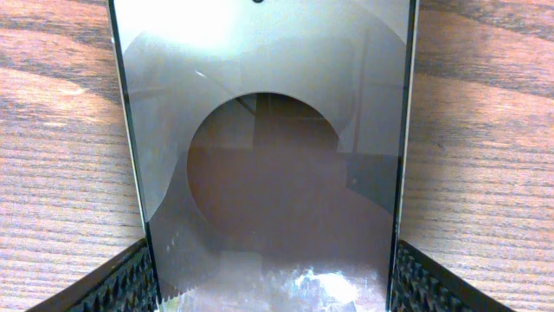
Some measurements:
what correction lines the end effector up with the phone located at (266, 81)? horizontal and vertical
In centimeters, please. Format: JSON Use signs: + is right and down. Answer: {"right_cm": 0, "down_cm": -6}
